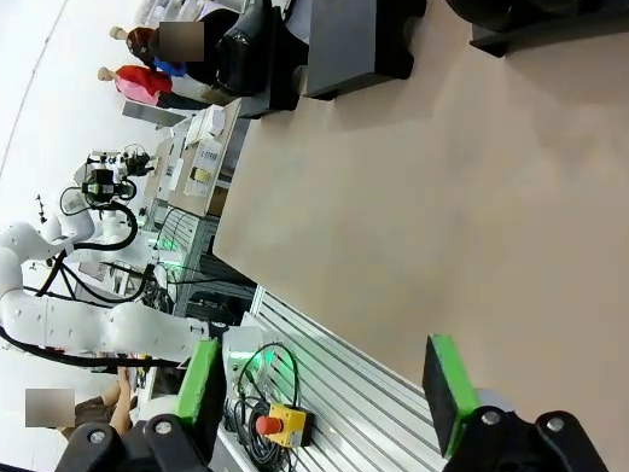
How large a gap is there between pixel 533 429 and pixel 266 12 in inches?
37.89

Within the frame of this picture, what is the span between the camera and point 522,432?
0.114m

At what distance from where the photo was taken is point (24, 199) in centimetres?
422.4

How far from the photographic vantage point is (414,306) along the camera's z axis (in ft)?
1.583

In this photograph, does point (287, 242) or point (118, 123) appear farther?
point (118, 123)

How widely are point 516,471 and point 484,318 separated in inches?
12.00

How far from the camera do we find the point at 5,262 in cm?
81.2

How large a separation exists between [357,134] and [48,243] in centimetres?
89.0

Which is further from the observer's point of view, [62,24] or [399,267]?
[62,24]

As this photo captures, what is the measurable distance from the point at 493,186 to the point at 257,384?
0.786 m

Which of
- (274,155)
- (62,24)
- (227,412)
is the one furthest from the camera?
(62,24)

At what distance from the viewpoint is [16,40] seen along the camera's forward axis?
3.843 metres

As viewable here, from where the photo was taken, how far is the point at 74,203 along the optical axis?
1099 mm

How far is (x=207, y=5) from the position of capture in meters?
4.134

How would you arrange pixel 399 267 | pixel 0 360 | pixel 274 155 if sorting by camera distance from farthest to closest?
1. pixel 0 360
2. pixel 274 155
3. pixel 399 267

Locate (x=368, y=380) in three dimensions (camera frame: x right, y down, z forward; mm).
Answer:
(94, 249, 722)

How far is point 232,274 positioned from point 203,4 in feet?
11.368

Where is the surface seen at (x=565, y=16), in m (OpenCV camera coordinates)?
(0.221, -0.192, 0.306)

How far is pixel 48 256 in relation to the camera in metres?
1.053

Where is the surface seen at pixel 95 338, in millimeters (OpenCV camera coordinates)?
(-488, 230, 878)

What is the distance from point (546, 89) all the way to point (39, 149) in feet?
16.953

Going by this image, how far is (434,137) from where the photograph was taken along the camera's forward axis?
1.724ft

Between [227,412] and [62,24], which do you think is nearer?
[227,412]
